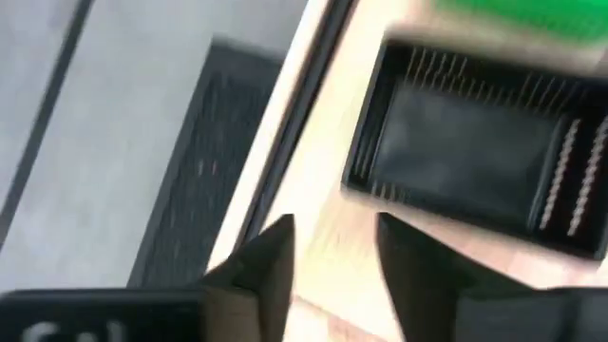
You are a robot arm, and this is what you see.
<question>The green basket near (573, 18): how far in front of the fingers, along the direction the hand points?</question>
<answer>About 16 cm, forward only.</answer>
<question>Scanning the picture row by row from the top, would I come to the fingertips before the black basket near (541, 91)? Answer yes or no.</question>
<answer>No.</answer>
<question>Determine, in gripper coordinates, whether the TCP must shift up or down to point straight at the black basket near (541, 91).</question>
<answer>Move up.</answer>
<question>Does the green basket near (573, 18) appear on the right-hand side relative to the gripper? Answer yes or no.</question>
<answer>Yes</answer>
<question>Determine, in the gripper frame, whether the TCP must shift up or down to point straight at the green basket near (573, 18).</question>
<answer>It's up in the gripper's frame.</answer>
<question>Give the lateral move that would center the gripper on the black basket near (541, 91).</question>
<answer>From here, 16 cm to the right.</answer>
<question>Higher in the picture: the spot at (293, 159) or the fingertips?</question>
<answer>In the picture, the spot at (293, 159) appears higher than the fingertips.</answer>
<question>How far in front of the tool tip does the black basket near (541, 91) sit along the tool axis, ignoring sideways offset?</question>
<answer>14 cm from the fingertips.</answer>
